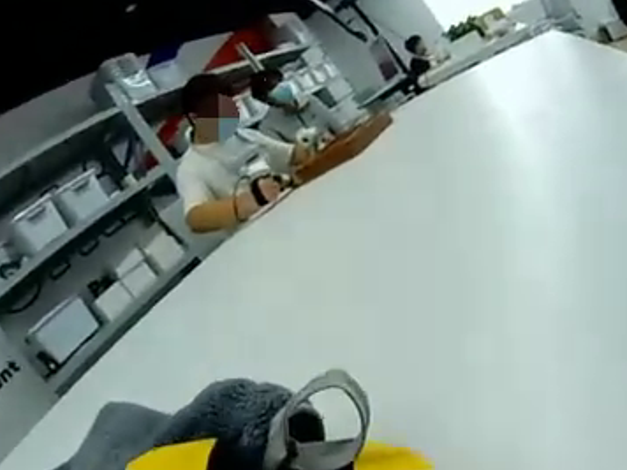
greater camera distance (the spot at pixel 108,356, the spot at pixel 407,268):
The spot at pixel 108,356.
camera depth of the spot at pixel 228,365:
34 cm.
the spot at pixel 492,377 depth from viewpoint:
15 cm.
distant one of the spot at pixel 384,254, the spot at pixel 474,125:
The spot at pixel 474,125.
